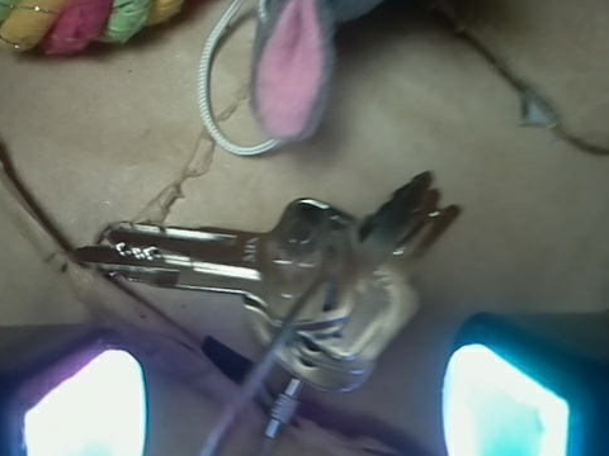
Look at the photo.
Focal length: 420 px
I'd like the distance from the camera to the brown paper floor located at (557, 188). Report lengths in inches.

Around 4.1in

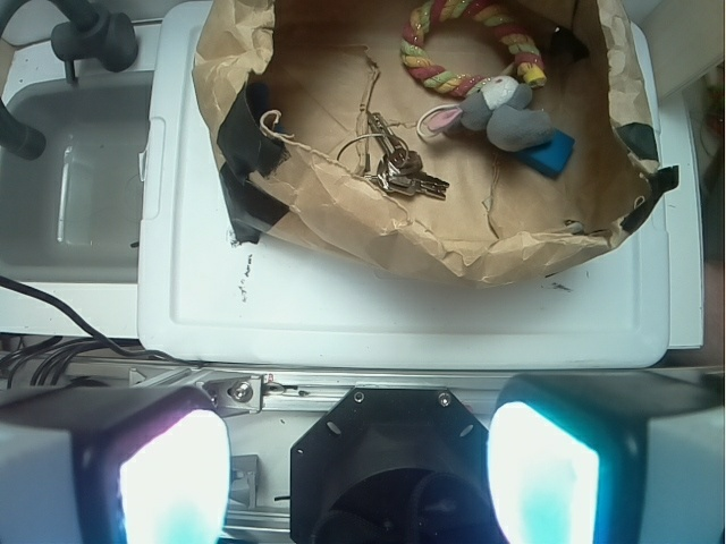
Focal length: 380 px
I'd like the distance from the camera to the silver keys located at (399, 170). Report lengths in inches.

Around 10.7in

